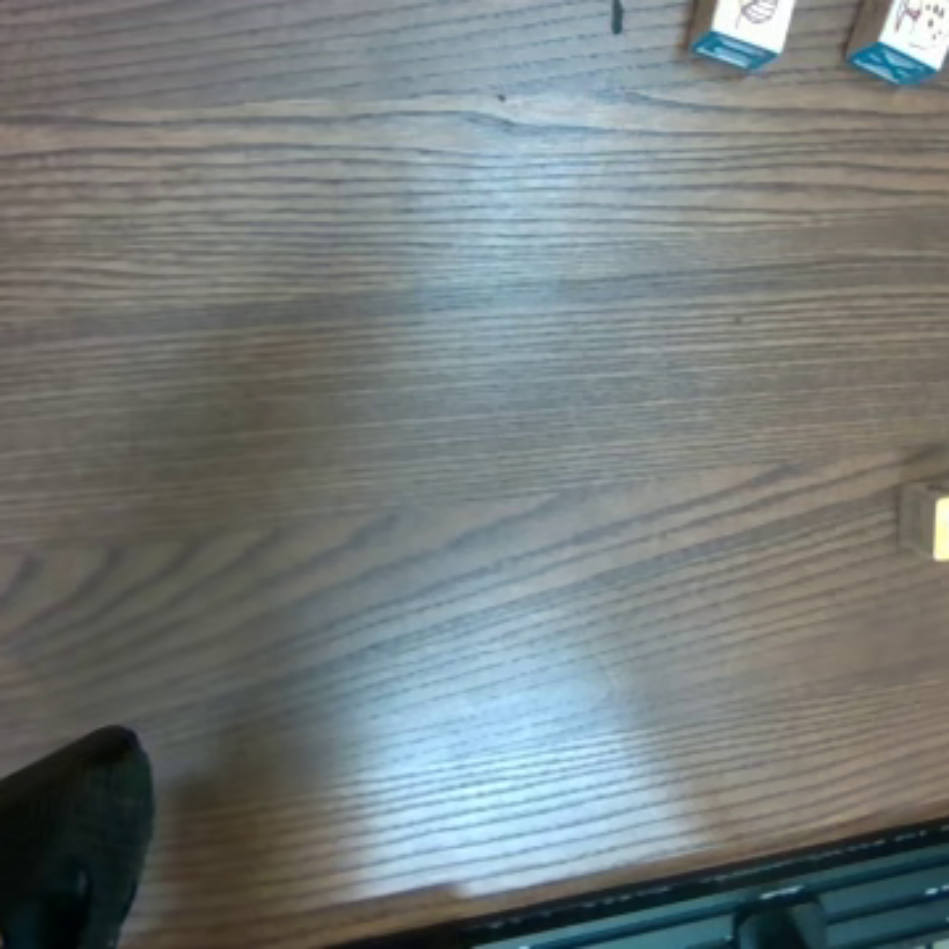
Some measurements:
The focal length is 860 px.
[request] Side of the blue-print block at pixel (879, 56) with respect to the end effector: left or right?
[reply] Right.
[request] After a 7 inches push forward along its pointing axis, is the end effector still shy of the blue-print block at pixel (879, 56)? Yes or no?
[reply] Yes.
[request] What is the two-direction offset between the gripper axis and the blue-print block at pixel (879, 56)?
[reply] 4.7 inches right, 2.9 inches up.
